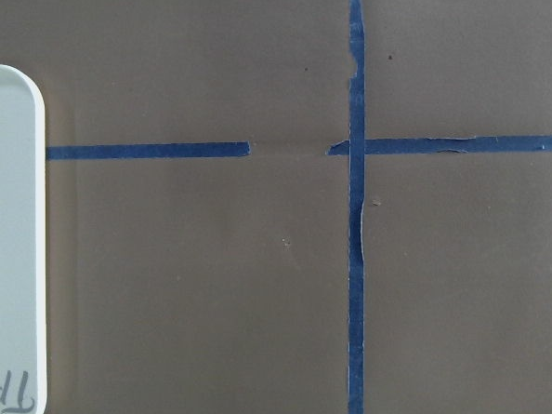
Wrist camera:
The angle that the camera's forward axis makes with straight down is 11°.
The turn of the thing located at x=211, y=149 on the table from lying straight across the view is 0°.
